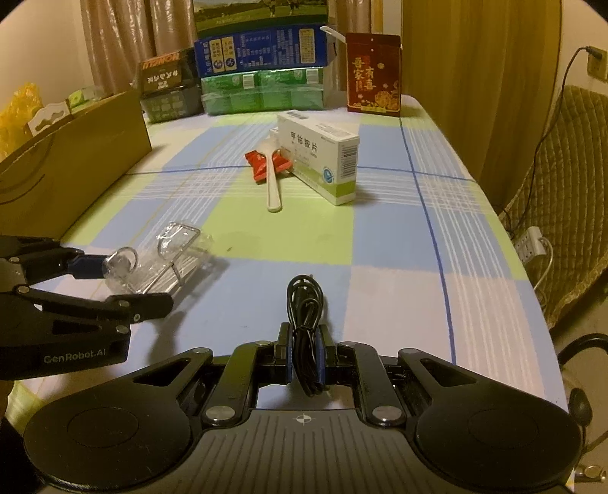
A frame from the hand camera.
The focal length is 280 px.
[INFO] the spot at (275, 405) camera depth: 0.145 m
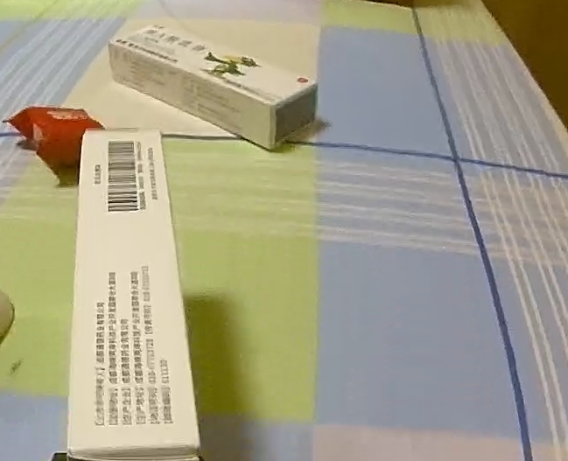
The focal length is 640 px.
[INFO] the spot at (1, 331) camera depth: 0.223 m
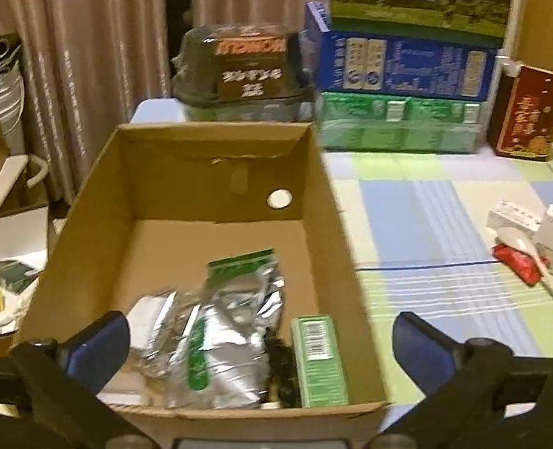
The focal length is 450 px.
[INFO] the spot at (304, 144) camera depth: 0.476 m
